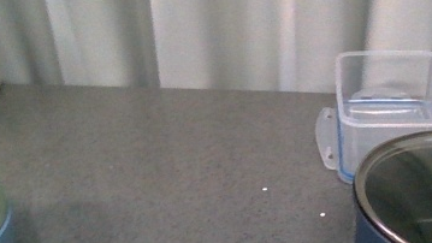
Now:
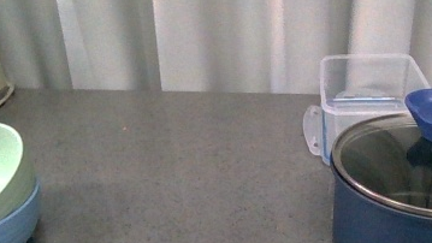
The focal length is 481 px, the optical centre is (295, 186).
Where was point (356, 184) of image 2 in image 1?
[385, 229]
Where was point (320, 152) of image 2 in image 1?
[336, 165]
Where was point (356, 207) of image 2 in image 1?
out of view
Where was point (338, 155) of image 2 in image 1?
[362, 185]
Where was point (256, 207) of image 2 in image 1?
[264, 234]
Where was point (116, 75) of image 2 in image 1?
[110, 69]
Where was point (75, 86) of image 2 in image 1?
[66, 81]
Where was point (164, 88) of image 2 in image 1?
[163, 85]
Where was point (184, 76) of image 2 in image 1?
[185, 71]
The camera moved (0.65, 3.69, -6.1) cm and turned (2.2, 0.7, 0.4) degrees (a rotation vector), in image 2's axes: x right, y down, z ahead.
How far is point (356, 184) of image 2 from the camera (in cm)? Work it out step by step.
Same point in image 1: (385, 229)
Lens distortion: small
With the camera's turn undone = (385, 229) rotated by (-2.2, -0.7, -0.4) degrees = (380, 247)
Shift in y = 247 − 184 = 63 px
Pixels from centre = 247 − 186 = 61 px
Depth = (focal length × move down − pixels from centre × move ahead) ÷ shift = (481 × 3.69 − 61 × (-6.1)) ÷ 63 = (1774.89 − (-372.1)) ÷ 63 = 2146.99 ÷ 63 = 34.1 cm
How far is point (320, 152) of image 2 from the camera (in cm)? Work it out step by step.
Same point in image 1: (336, 165)
Lens distortion: small
With the camera's turn undone = (336, 165) rotated by (-2.2, -0.7, -0.4) degrees = (330, 183)
Shift in y = 183 − 152 = 31 px
Pixels from centre = 183 − 186 = -3 px
Depth = (focal length × move down − pixels from centre × move ahead) ÷ shift = (481 × 3.69 − (-3) × (-6.1)) ÷ 31 = (1774.89 − 18.3) ÷ 31 = 1756.59 ÷ 31 = 56.7 cm
